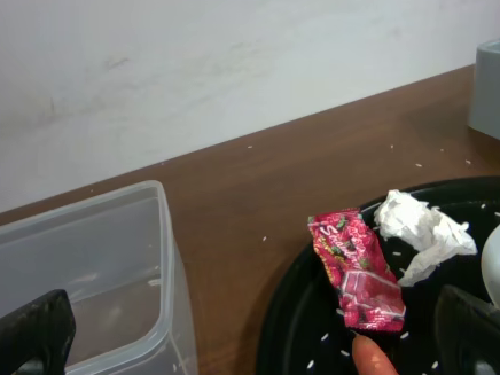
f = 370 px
**Question:** For this image, determine the depth of the wrapper near (358, 270). Reply in plain English.
**Answer:** I'd estimate 0.307 m.

**Question:** How far is the tissue near (422, 232) in front of your fingers, counting only the gripper's forward direction? Reply in plain English.
**Answer:** Estimated 0.192 m.

**Question:** What's the sideways correction so the jaws line up with the tissue near (422, 232)? Reply in plain English.
**Answer:** 0.141 m to the right or so.

**Question:** does the tool need to go right to center on the wrapper near (358, 270)
**Answer:** Yes

